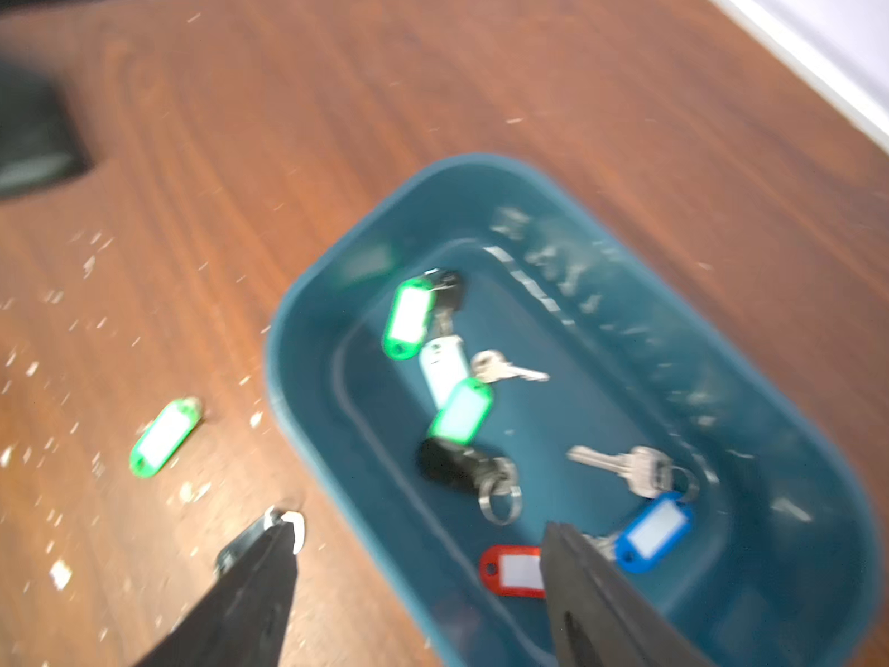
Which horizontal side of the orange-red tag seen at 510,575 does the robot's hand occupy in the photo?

Left

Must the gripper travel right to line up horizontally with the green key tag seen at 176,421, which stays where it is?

No

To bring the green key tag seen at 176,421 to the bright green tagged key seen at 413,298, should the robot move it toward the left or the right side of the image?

Right

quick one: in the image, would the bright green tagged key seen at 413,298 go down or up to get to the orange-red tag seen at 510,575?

Down

